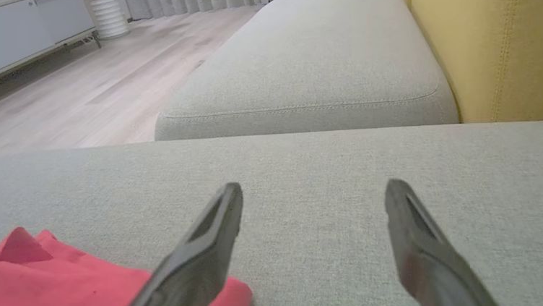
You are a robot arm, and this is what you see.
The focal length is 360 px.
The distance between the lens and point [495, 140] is thirty-four centimetres.
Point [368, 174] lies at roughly thirty-three centimetres from the camera.
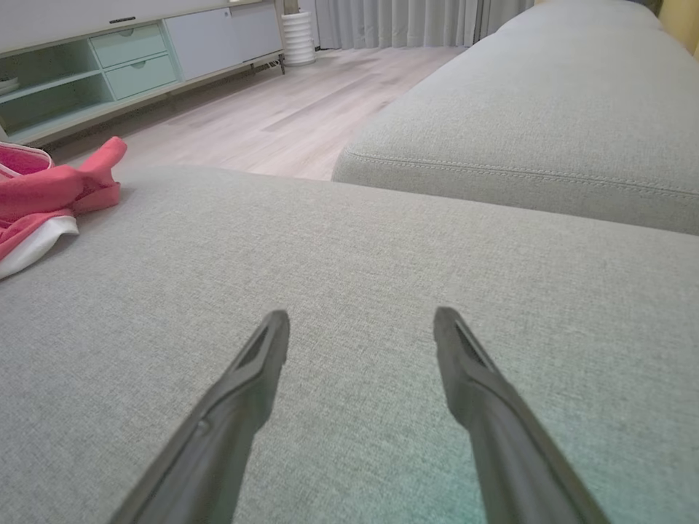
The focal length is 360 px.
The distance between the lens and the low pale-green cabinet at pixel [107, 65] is one hundred eighty-five centimetres.
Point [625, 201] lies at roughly thirty-seven centimetres from the camera.
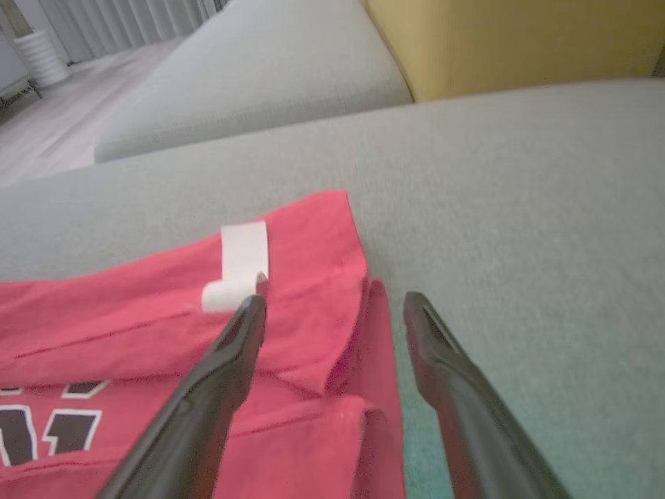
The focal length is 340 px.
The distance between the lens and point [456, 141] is twenty-eight centimetres.
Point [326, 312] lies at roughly fifteen centimetres from the camera.
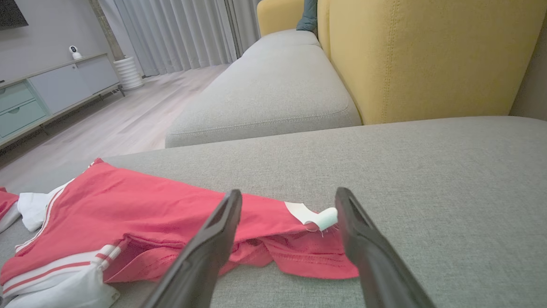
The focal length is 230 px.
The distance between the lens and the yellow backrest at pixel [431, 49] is forty-four centimetres.
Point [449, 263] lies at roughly seventeen centimetres from the camera.
